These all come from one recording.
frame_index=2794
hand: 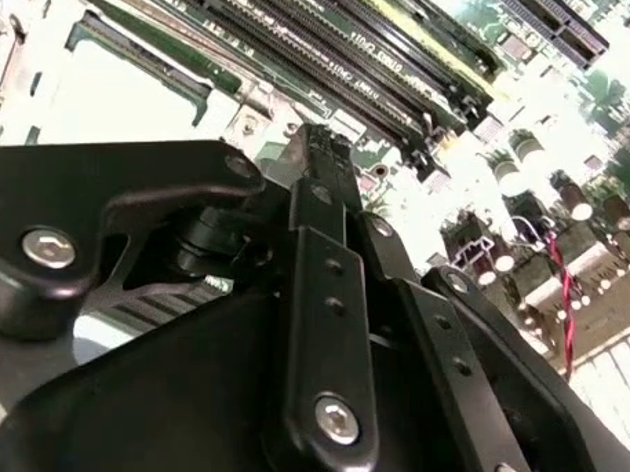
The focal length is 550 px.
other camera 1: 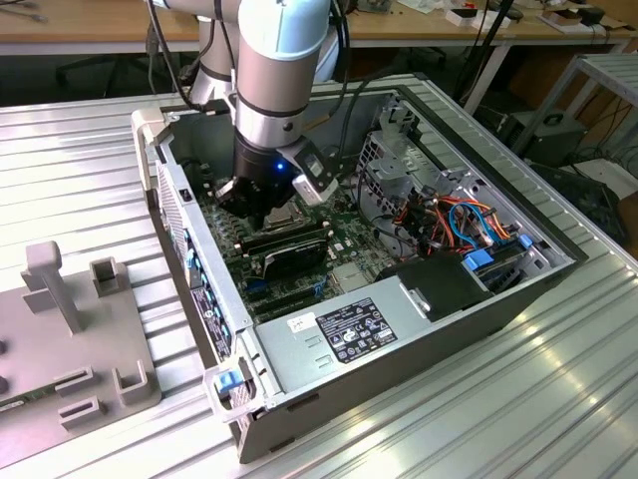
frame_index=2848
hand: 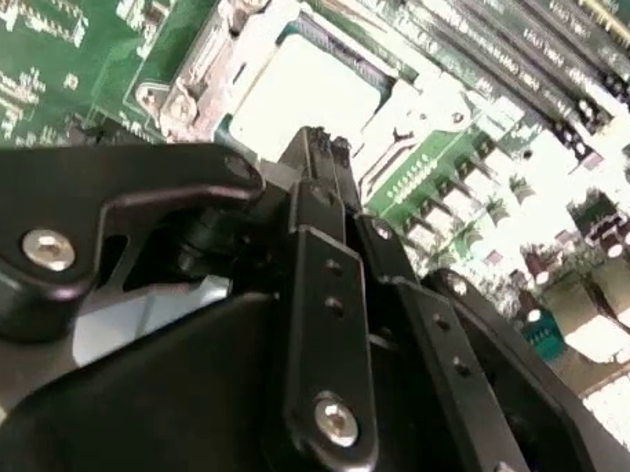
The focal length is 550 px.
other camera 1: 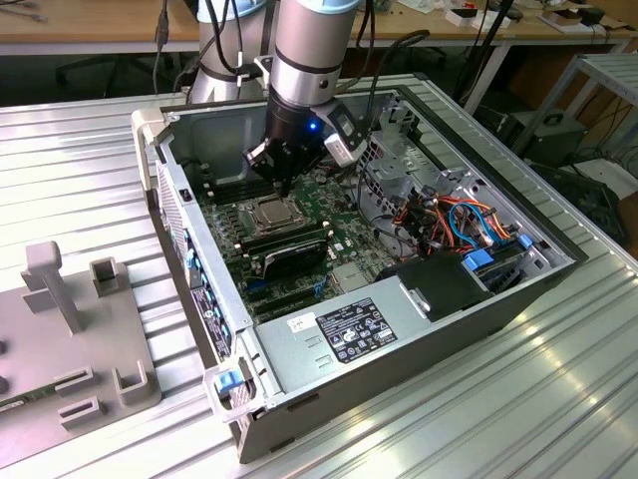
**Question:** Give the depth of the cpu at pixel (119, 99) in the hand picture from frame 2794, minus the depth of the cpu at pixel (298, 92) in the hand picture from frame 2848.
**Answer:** -2.7 cm

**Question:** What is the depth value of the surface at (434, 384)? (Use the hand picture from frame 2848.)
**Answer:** approx. 8.7 cm

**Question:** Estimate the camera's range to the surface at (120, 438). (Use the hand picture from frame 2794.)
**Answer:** approx. 5.8 cm

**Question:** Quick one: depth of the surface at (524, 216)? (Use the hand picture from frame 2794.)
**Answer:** approx. 18.7 cm

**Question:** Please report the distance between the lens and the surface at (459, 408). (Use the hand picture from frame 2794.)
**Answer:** approx. 8.2 cm

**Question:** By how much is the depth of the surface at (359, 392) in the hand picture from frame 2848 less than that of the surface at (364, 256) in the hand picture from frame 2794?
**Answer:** 4.7 cm

